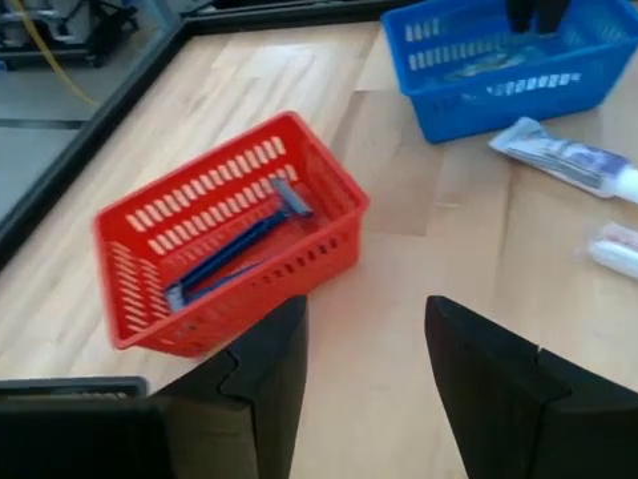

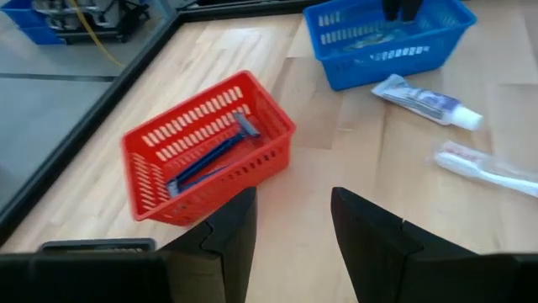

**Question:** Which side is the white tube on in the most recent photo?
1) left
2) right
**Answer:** 2

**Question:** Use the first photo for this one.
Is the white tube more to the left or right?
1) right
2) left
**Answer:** 1

